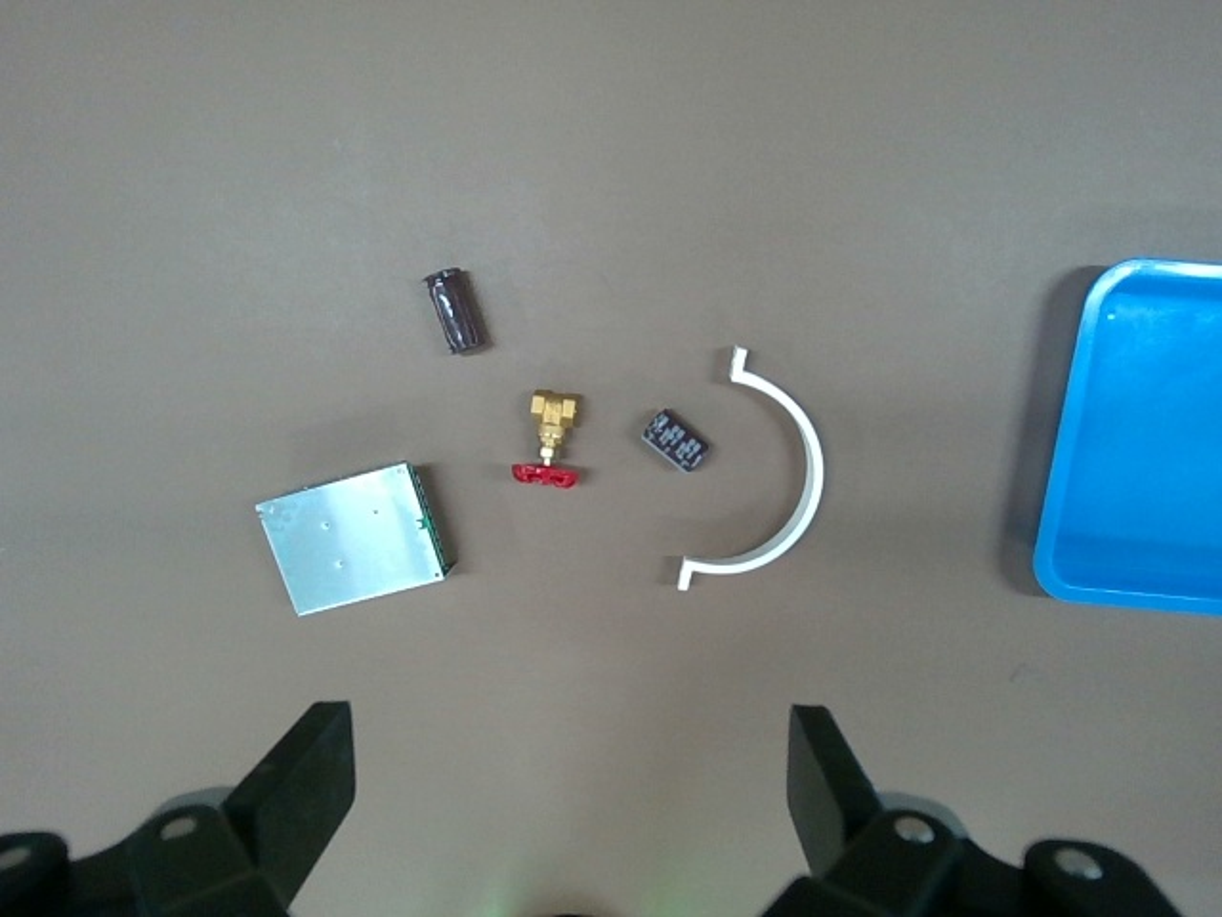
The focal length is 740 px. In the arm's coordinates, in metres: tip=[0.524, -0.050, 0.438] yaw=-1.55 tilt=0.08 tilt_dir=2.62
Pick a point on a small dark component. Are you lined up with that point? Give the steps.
Small dark component: at (669, 434)
Where the gripper would land: (627, 457)
Offset right in the picture ≈ 0.034 m
Offset up in the picture ≈ 0.021 m
Picture right, in the arm's axes = (cos(yaw), sin(yaw)) = (cos(-1.55), sin(-1.55)) = (0.021, -1.000)
Picture up, in the arm's axes = (-sin(yaw), cos(yaw)) = (1.000, 0.021)
Move = offset right × picture right + offset up × picture up = 0.034 × (0.021, -1.000) + 0.021 × (1.000, 0.021) = (0.022, -0.034) m
Target = tip + move = (0.524, -0.050) + (0.022, -0.034) = (0.546, -0.084) m
Length of the move = √(0.022² + (-0.034)²) = 0.040 m
Lined up (within 0.02 m)? 0.040 ≥ 0.02, so no
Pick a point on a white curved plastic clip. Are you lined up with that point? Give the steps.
White curved plastic clip: at (760, 554)
Where the gripper would land: (627, 457)
Offset right in the picture ≈ 0.106 m
Offset up in the picture ≈ -0.077 m
Picture right, in the arm's axes = (cos(yaw), sin(yaw)) = (cos(-1.55), sin(-1.55)) = (0.021, -1.000)
Picture up, in the arm's axes = (-sin(yaw), cos(yaw)) = (1.000, 0.021)
Move = offset right × picture right + offset up × picture up = 0.106 × (0.021, -1.000) + (-0.077) × (1.000, 0.021) = (-0.075, -0.108) m
Target = tip + move = (0.524, -0.050) + (-0.075, -0.108) = (0.449, -0.158) m
Length of the move = √((-0.075)² + (-0.108)²) = 0.131 m
Lined up (within 0.02 m)? 0.131 ≥ 0.02, so no
